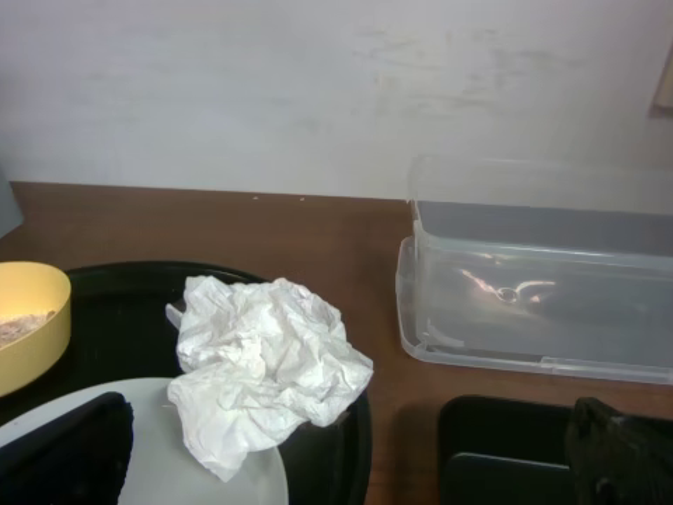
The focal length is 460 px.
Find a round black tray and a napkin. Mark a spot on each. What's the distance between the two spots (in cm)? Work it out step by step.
Round black tray: pixel (121, 348), depth ≈ 34.7 cm
Napkin: pixel (276, 376), depth ≈ 27.2 cm
Gap in the image plane ≈ 13.1 cm
Depth gap = 34.7 - 27.2 = 7.5 cm
Total distance = sqrt(gap in the image plane^2 + depth gap^2) = sqrt(13.1^2 + 7.5^2) = 15.1 cm
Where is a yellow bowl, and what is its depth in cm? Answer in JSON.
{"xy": [3, 289], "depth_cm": 36.0}
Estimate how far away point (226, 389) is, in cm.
26.3
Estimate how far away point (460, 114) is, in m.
0.565
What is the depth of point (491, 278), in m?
0.311
